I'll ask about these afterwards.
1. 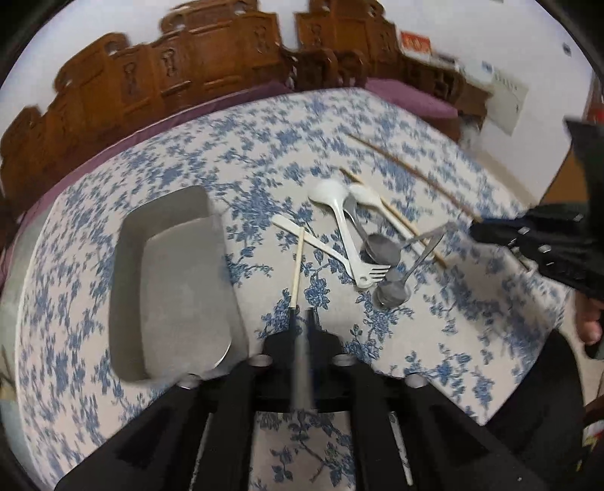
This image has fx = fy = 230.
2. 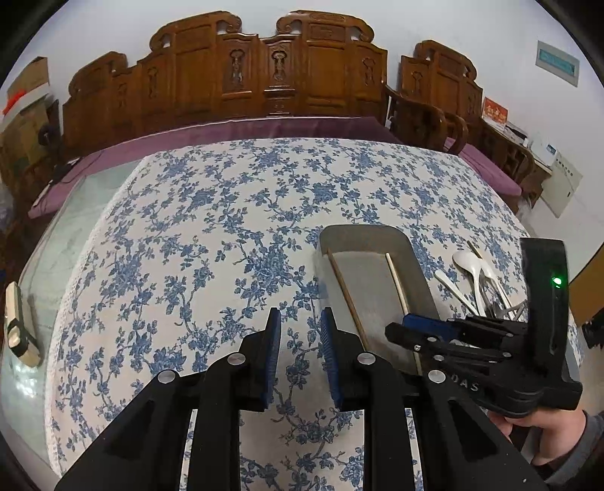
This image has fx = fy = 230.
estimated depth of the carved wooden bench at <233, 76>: 35.3 in.
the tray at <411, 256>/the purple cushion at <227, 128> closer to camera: The tray.
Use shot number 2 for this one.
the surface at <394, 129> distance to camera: 38.5 in.
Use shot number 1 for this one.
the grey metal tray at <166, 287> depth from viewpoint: 9.1 in.
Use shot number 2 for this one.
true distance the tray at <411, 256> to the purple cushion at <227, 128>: 39.5 in.
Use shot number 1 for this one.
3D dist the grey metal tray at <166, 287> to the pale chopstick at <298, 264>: 6.1 in.
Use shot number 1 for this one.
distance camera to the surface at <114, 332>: 6.1 in.
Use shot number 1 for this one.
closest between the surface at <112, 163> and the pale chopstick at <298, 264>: The pale chopstick at <298, 264>.
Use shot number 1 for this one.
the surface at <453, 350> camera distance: 7.2 in.
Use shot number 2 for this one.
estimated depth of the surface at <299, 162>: 19.6 in.
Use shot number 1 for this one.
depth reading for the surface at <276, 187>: 12.5 in.
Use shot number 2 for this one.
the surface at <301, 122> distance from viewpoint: 38.3 in.
